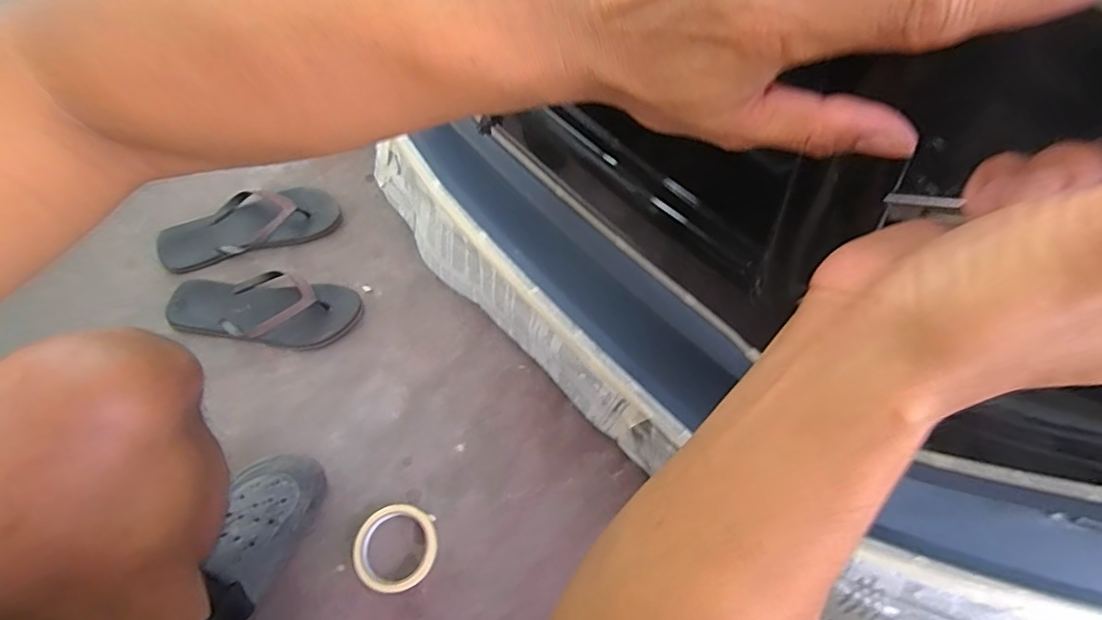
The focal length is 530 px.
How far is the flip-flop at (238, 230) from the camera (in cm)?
84.3
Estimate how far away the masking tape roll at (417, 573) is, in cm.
66.2
